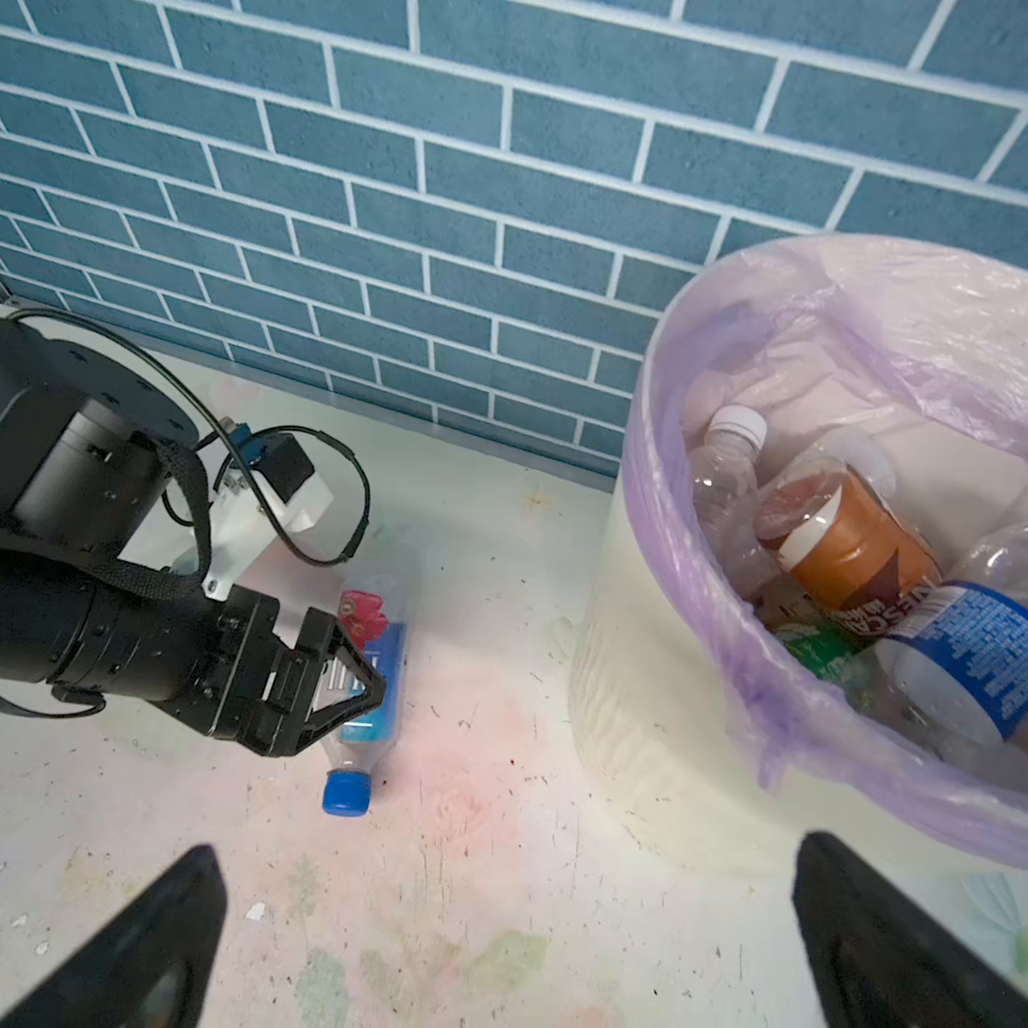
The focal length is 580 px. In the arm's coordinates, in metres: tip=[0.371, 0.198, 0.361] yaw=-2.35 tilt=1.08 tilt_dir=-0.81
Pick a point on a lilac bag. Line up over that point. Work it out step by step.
Lilac bag: pixel (663, 498)
Going straight down, the gripper lands at: (466, 947)
Offset right in the picture ≈ 0.059 m
Offset up in the picture ≈ 0.111 m
Picture right, in the arm's axes = (cos(yaw), sin(yaw)) = (cos(-2.35), sin(-2.35)) = (-0.703, -0.711)
Picture up, in the arm's axes = (-sin(yaw), cos(yaw)) = (0.711, -0.703)
Move = offset right × picture right + offset up × picture up = 0.059 × (-0.703, -0.711) + 0.111 × (0.711, -0.703) = (0.037, -0.120) m
Goal = tip + move = (0.371, 0.198) + (0.037, -0.120) = (0.408, 0.078) m
Length of the move = √(0.037² + (-0.120)²) = 0.126 m
Lined up already (within 0.02 m)? 0.126 ≥ 0.02, so no
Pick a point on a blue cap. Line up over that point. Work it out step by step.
Blue cap: pixel (346, 793)
Going straight down, the gripper lands at: (466, 947)
Offset right in the picture ≈ -0.082 m
Offset up in the picture ≈ 0.078 m
Picture right, in the arm's axes = (cos(yaw), sin(yaw)) = (cos(-2.35), sin(-2.35)) = (-0.703, -0.711)
Picture up, in the arm's axes = (-sin(yaw), cos(yaw)) = (0.711, -0.703)
Move = offset right × picture right + offset up × picture up = -0.082 × (-0.703, -0.711) + 0.078 × (0.711, -0.703) = (0.113, 0.003) m
Goal = tip + move = (0.371, 0.198) + (0.113, 0.003) = (0.484, 0.201) m
Length of the move = √(0.113² + 0.003²) = 0.113 m
Lined up already (within 0.02 m)? 0.113 ≥ 0.02, so no
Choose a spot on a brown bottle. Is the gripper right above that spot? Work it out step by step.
Brown bottle: pixel (850, 542)
Going straight down, the gripper lands at: (466, 947)
Offset right in the picture ≈ 0.183 m
Offset up in the picture ≈ 0.150 m
Picture right, in the arm's axes = (cos(yaw), sin(yaw)) = (cos(-2.35), sin(-2.35)) = (-0.703, -0.711)
Picture up, in the arm's axes = (-sin(yaw), cos(yaw)) = (0.711, -0.703)
Move = offset right × picture right + offset up × picture up = 0.183 × (-0.703, -0.711) + 0.150 × (0.711, -0.703) = (-0.022, -0.236) m
Goal = tip + move = (0.371, 0.198) + (-0.022, -0.236) = (0.349, -0.038) m
Length of the move = √((-0.022)² + (-0.236)²) = 0.237 m
Lined up (within 0.02 m)? 0.237 ≥ 0.02, so no
